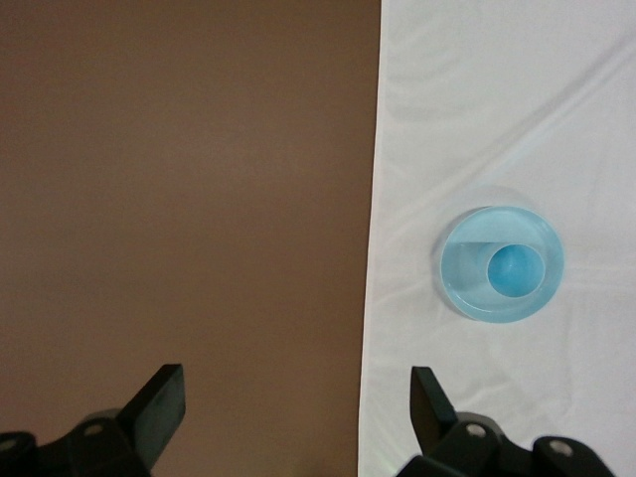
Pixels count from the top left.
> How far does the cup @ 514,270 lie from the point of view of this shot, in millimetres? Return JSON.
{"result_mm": 590}
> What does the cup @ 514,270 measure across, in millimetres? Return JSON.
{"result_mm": 186}
